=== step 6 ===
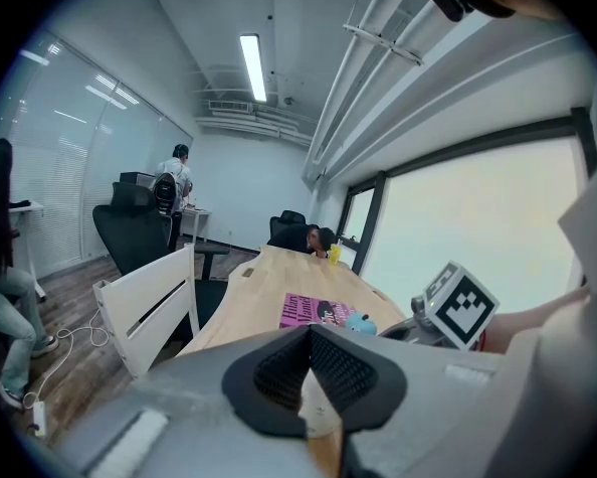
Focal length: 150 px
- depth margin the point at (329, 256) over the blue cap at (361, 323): 106 centimetres
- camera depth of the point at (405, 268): 102 centimetres
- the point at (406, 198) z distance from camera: 114 centimetres
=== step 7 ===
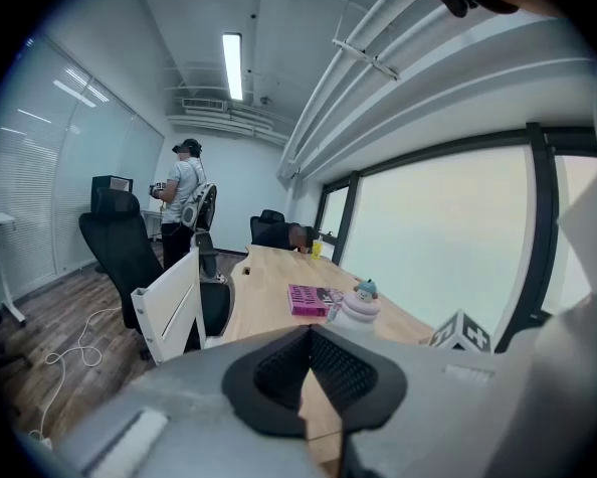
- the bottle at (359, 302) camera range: 22 centimetres
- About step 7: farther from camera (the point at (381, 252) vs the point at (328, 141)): The point at (328, 141)
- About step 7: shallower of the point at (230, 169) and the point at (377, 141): The point at (377, 141)
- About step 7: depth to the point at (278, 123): 279 centimetres
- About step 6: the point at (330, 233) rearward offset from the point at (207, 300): 51 centimetres
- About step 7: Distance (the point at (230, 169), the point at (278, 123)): 145 centimetres
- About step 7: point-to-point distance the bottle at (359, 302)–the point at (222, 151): 394 centimetres
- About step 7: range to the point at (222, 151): 301 centimetres
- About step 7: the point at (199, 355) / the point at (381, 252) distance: 143 centimetres
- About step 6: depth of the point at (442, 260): 72 centimetres
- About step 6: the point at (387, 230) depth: 133 centimetres
